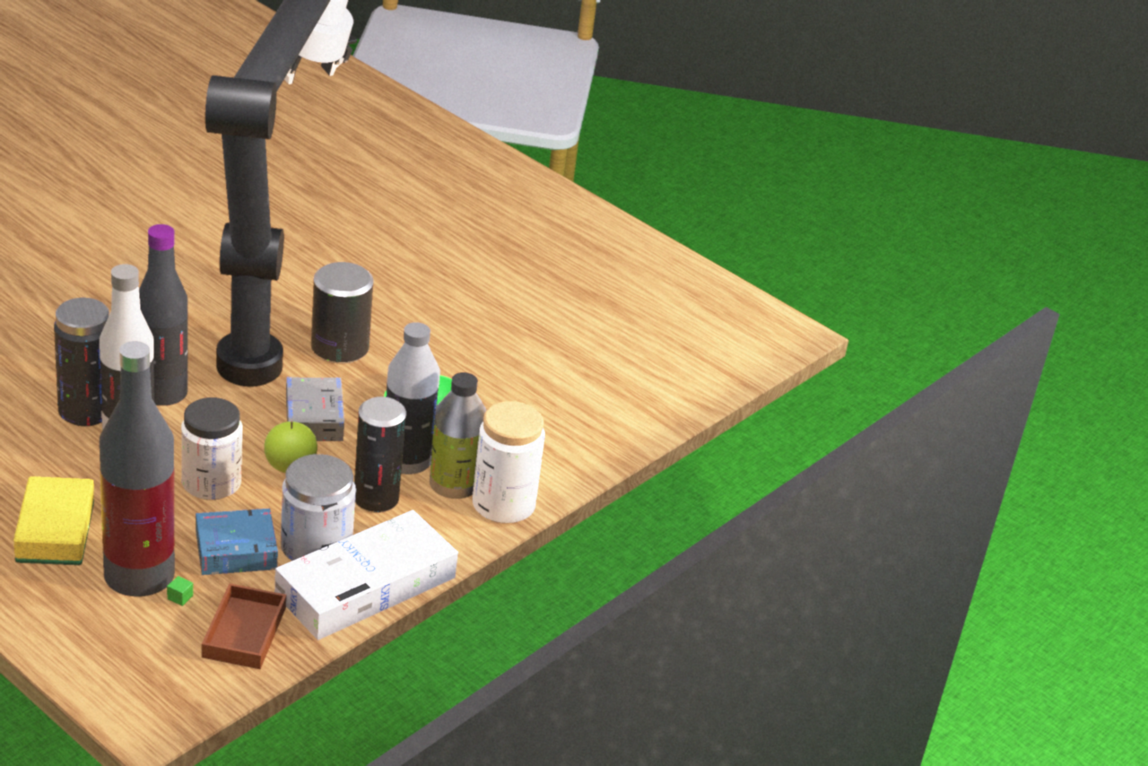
Prompt: For this image, determine the depth of the bottle at [137, 484].
A: 2.10 m
B: 1.19 m
Response: A

Prompt: what depth is the jar at [211, 448] at
A: 7.55 m
B: 2.28 m
C: 4.15 m
Response: B

Prompt: How far does the sponge at [54, 521] lie from the point of view of this shot?
A: 1.50 m
B: 2.22 m
C: 0.68 m
D: 1.01 m
Response: B

Prompt: Of the spot at [988, 535] and the spot at [283, 52], is the latter farther from the camera?
A: Yes
B: No
Response: B

Prompt: How far does the spot at [586, 176] lie from the point of view of this shot?
A: 4.40 m
B: 7.39 m
Response: A

Prompt: Looking at this photo, what's the depth of the spot at [288, 382]?
A: 2.47 m
B: 3.70 m
C: 5.53 m
Response: A

Prompt: The spot at [439, 486]: less than 6 m from camera?
A: No
B: Yes
Response: B

